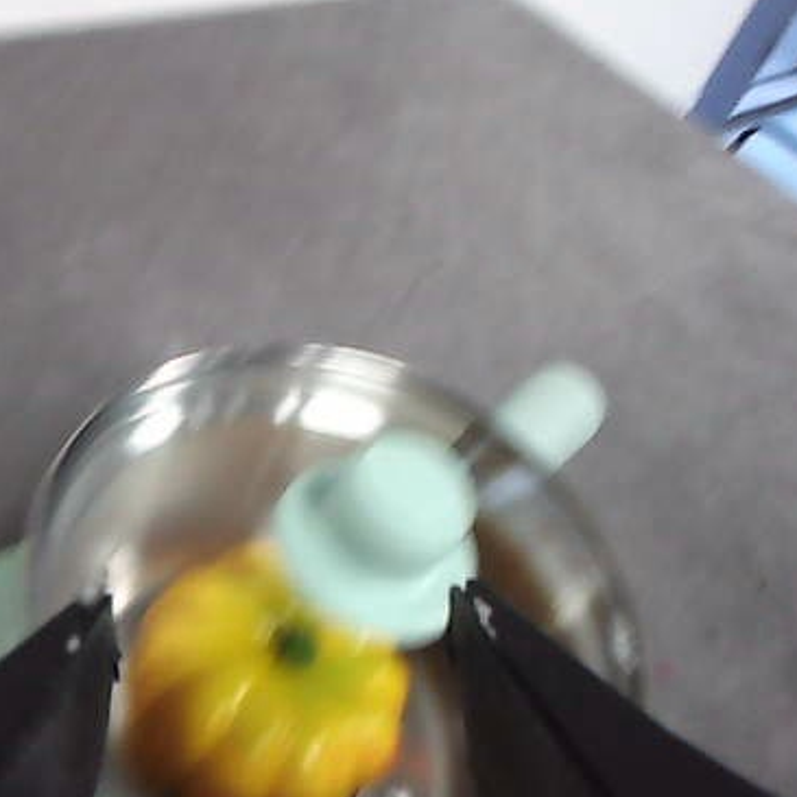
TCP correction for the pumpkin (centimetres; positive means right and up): (-0.6, -10.2)
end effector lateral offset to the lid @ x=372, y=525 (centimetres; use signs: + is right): +1.8
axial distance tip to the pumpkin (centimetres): 10.8
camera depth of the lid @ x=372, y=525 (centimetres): 21.8
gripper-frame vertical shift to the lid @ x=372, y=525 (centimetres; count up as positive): -3.6
